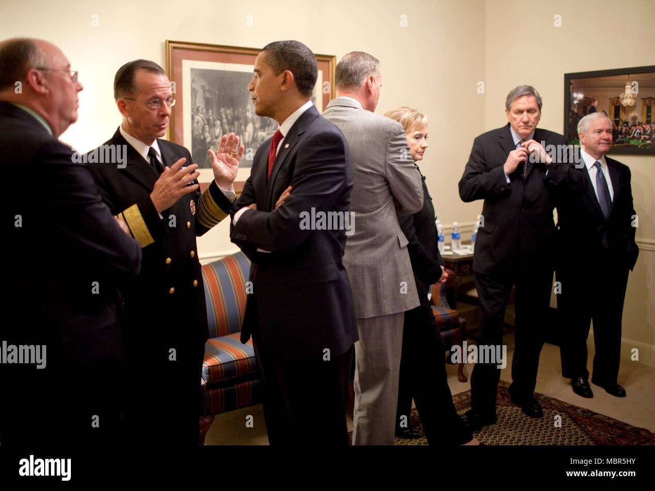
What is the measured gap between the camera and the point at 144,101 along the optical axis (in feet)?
6.92

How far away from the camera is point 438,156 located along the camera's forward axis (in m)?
5.38

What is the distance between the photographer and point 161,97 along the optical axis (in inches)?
84.0

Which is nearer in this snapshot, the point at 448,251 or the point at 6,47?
the point at 6,47

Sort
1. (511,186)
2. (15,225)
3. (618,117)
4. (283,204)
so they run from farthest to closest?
(618,117) > (511,186) > (283,204) > (15,225)

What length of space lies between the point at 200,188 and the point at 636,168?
3.38 m

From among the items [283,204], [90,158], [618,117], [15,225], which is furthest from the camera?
[618,117]

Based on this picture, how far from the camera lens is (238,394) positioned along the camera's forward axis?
10.5 ft

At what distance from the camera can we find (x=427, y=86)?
520cm

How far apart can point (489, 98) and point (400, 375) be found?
364 centimetres

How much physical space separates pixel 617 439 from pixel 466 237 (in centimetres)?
278

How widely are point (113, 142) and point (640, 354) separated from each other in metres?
4.28

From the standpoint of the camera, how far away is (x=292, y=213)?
173cm

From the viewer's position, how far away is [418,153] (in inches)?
119

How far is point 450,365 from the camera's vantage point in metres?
4.52

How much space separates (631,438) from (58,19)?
417 centimetres

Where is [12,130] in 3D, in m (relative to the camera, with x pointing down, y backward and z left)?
(-0.29, -1.42, 0.80)

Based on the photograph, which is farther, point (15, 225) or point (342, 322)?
point (342, 322)

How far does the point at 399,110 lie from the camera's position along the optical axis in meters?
3.06

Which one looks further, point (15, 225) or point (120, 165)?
point (120, 165)

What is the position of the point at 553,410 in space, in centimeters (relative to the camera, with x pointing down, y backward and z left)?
(106, -362, -145)

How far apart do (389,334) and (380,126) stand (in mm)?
884
